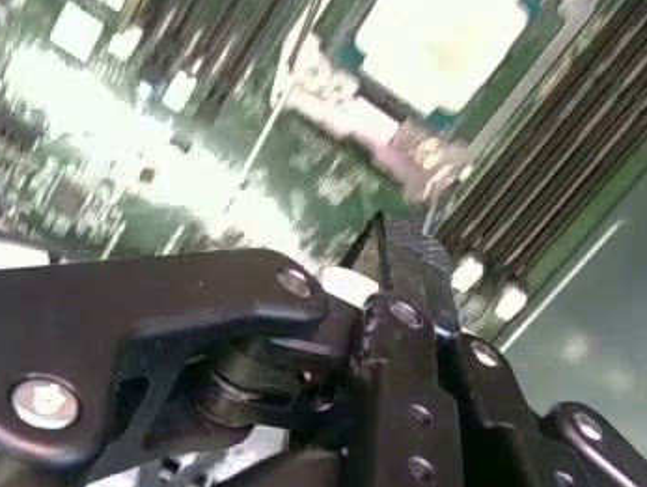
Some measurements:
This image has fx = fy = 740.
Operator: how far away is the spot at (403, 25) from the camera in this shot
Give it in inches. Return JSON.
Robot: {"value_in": 9.4}
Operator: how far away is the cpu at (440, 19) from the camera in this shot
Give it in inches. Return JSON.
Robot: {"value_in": 9.4}
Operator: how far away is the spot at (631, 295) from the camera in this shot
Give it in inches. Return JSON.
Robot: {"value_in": 9.3}
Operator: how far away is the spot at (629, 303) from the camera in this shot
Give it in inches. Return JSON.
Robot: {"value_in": 9.2}
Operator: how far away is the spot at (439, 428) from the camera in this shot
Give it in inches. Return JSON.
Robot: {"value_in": 3.6}
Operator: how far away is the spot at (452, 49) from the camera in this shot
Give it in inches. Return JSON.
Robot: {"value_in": 9.5}
